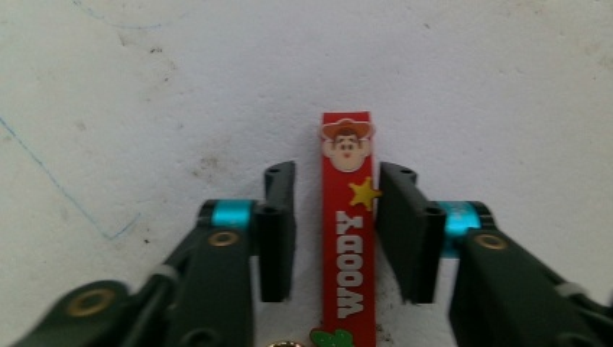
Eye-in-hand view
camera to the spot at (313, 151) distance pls 4.6 inches.
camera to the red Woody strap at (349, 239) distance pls 3.3 inches.
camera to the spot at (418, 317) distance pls 4.0 inches.
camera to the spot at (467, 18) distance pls 5.1 inches.
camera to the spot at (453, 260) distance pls 3.6 inches.
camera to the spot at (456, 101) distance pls 4.8 inches.
